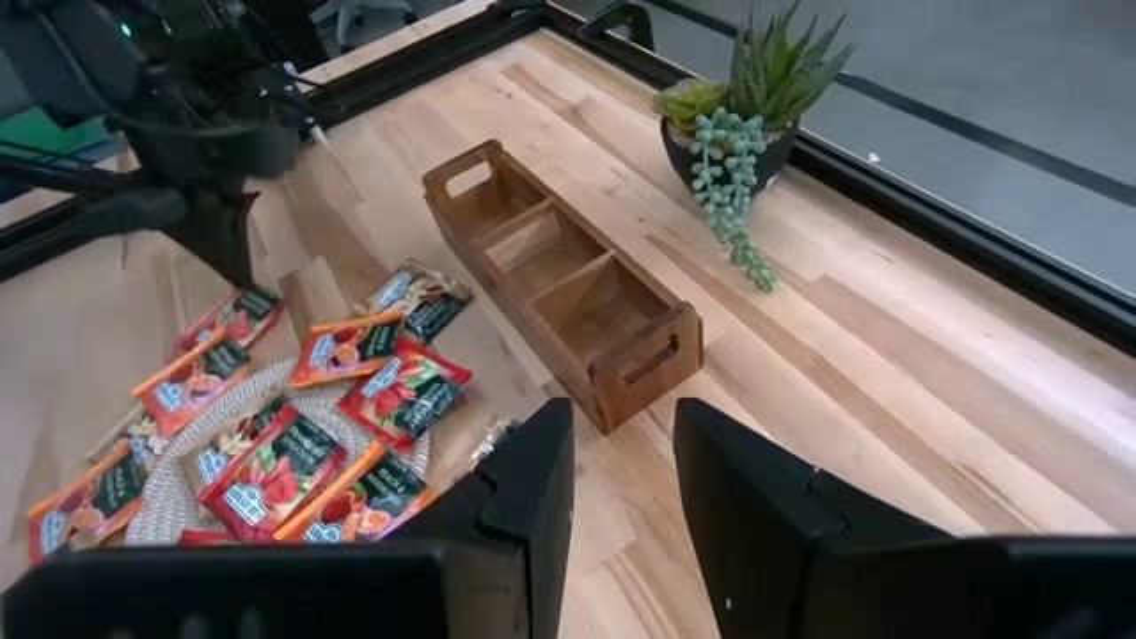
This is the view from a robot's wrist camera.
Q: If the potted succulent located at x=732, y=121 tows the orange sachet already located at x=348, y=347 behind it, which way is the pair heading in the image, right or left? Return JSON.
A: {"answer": "right"}
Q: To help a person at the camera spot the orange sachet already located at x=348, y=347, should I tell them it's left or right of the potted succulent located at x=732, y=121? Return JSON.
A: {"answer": "left"}
